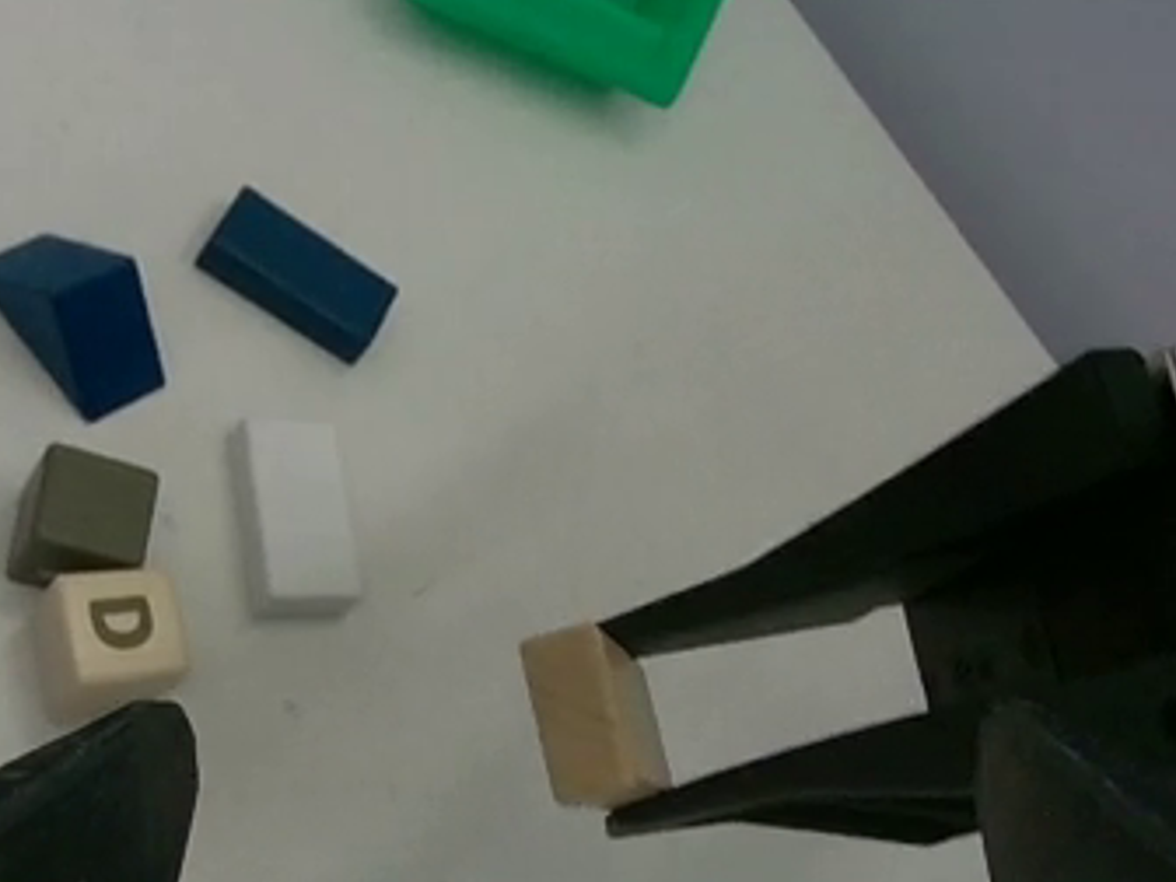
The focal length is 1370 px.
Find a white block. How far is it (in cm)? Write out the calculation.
Position in the image: (299, 544)
Opposite edges: (281, 420), (309, 614)
Apparent size = sqrt((309 - 281)^2 + (614 - 420)^2) = 196 px
True size ≈ 6.3 cm
Depth = focal length * true size / apparent size = 1370 * 6.3 / 196 = 44.0 cm
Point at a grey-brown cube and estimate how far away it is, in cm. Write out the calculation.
Position in the image: (89, 509)
Opposite edges: (17, 508), (148, 535)
Apparent size = sqrt((148 - 17)^2 + (535 - 508)^2) = 134 px
True size ≈ 3.3 cm
Depth = focal length * true size / apparent size = 1370 * 3.3 / 134 = 33.7 cm
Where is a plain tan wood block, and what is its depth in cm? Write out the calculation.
Position in the image: (603, 757)
Opposite edges: (572, 627), (616, 803)
Apparent size = sqrt((616 - 572)^2 + (803 - 627)^2) = 181 px
True size ≈ 3.5 cm
Depth = focal length * true size / apparent size = 1370 * 3.5 / 181 = 26.5 cm
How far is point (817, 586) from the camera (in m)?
0.267
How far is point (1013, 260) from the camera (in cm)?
75.8
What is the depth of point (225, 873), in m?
0.383
